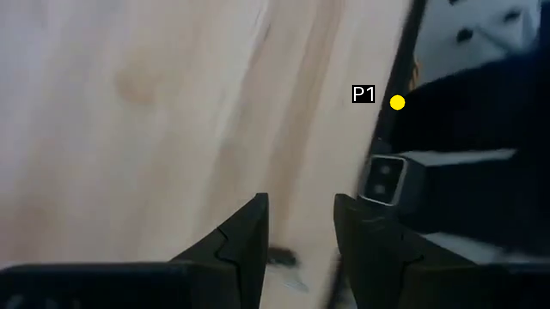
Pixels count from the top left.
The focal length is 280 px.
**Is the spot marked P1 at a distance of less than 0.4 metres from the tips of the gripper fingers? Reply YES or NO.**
YES

